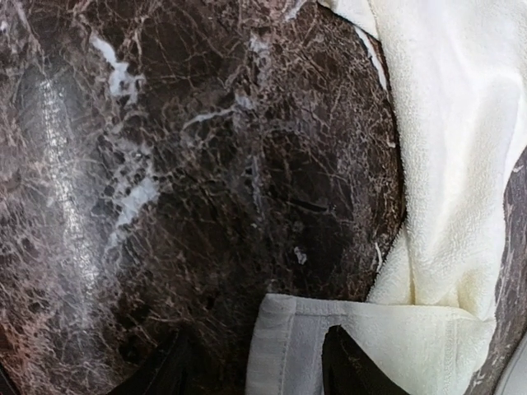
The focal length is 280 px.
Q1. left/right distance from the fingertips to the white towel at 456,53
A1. right 120 millimetres

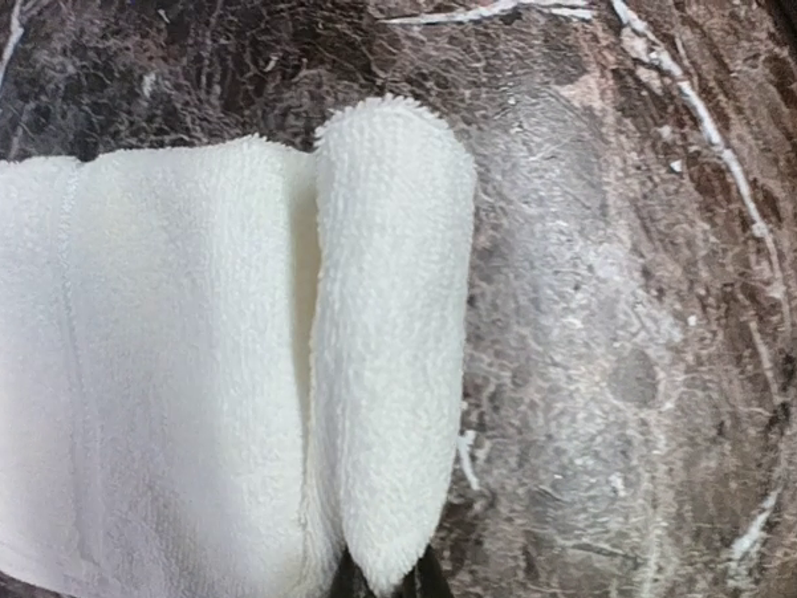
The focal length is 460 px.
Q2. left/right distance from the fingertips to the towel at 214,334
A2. left 37 millimetres

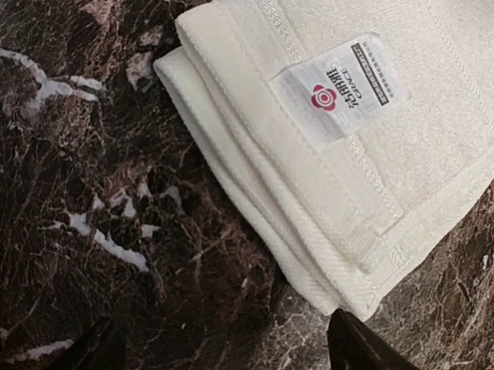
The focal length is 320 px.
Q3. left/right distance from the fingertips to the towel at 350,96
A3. right 44 millimetres

